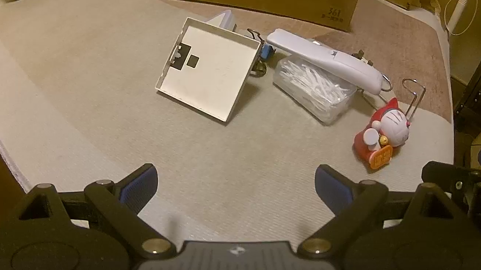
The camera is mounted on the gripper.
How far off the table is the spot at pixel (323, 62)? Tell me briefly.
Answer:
It's 0.040 m up.
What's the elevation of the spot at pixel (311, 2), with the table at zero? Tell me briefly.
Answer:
It's 0.038 m up.
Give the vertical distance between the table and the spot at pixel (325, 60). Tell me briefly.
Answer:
Its height is 0.042 m.
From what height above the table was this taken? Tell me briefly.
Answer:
The camera is at 0.213 m.
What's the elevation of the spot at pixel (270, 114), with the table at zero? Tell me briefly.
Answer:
It's 0.000 m up.
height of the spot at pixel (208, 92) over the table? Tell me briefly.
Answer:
It's 0.016 m up.
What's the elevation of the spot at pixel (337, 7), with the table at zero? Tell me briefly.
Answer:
It's 0.041 m up.
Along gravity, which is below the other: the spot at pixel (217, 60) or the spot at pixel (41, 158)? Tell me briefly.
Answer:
It's the spot at pixel (41, 158).
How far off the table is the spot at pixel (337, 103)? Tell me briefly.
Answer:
It's 0.019 m up.
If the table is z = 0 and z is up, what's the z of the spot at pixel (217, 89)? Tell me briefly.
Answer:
It's 0.021 m up.
